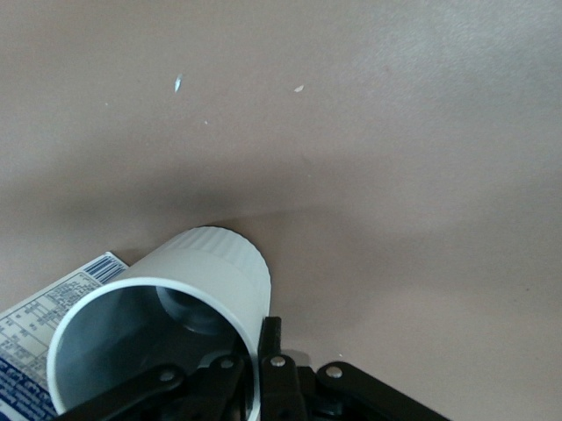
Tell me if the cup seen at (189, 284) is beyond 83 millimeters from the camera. Yes.
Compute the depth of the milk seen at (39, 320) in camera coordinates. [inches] I'd say 6.4 inches.
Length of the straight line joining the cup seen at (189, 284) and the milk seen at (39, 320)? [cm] I get 9.5 centimeters.
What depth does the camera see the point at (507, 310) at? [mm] I'd say 197 millimeters.
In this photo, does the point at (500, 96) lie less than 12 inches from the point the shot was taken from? Yes.
